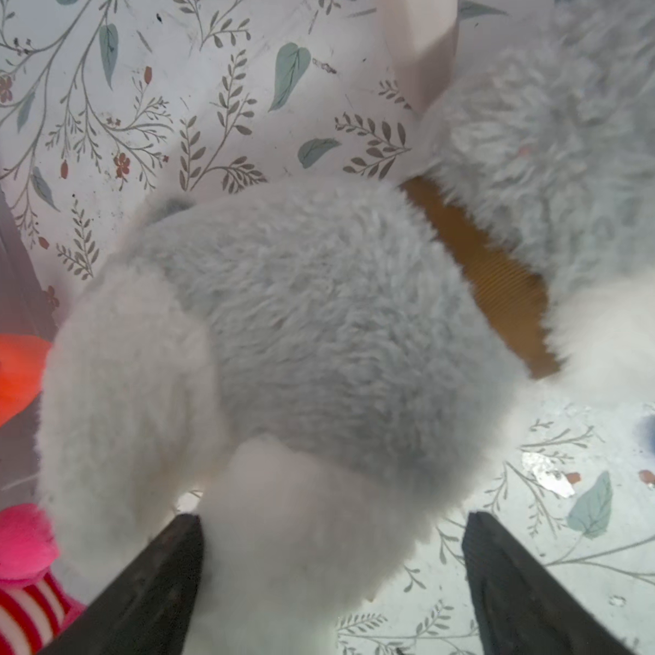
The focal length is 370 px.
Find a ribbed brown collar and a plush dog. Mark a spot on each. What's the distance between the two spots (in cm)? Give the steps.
Ribbed brown collar: at (480, 268), depth ≈ 8.6 cm
Plush dog: at (326, 318), depth ≈ 9.1 cm
Offset in the image plane ≈ 3.8 cm
Depth offset = 9.1 − 8.6 = 0.5 cm
Distance = √(offset in the image plane² + depth offset²) = √(3.8² + 0.5²) = 3.8 cm
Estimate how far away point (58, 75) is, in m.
0.237
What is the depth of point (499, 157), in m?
0.082
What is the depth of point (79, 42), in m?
0.228
